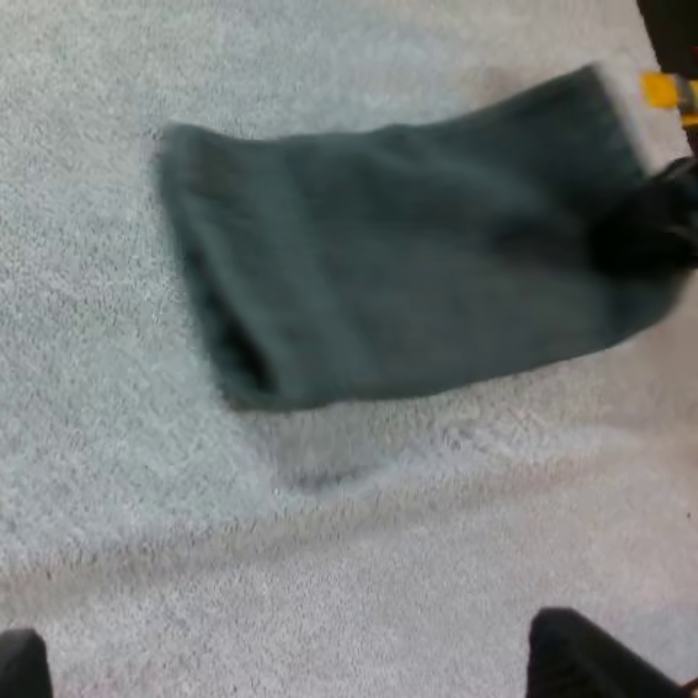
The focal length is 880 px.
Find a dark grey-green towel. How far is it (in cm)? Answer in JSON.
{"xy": [396, 261], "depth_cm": 43.6}
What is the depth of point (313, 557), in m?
0.37
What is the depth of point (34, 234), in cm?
33.8
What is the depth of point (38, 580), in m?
0.31
